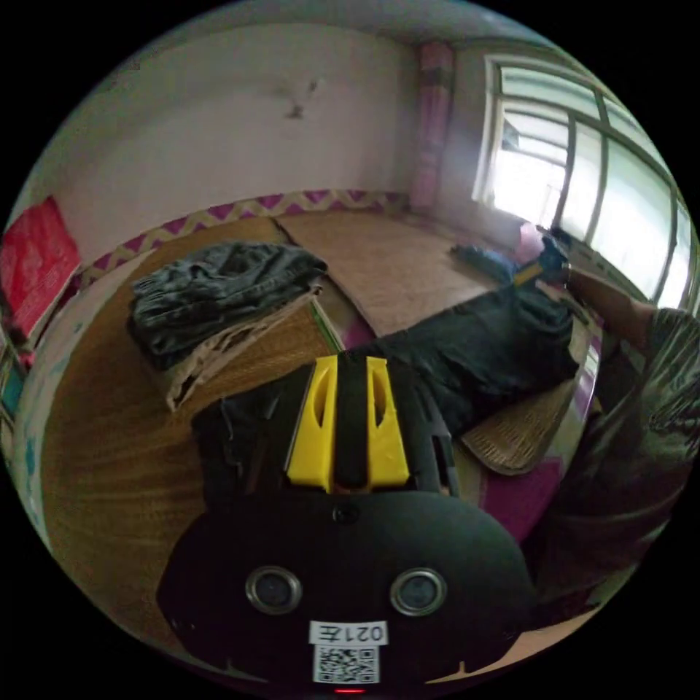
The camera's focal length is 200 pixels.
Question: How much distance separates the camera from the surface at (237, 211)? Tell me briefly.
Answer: Along the camera's viewing axis, the surface at (237, 211) is 114.3 cm out.

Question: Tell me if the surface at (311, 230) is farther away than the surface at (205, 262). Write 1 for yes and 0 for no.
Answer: 1

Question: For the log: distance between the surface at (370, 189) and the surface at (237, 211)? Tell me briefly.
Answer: Measured in 3D, the distance from the surface at (370, 189) to the surface at (237, 211) is 112.1 cm.

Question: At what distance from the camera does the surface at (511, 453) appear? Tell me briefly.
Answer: In camera coordinates, the surface at (511, 453) has a depth of 24.1 cm.

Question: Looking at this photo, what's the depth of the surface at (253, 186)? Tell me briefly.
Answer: The camera is separated from the surface at (253, 186) by 108.8 cm.

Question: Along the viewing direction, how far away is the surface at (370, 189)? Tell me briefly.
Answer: In camera coordinates, the surface at (370, 189) has a depth of 146.2 cm.

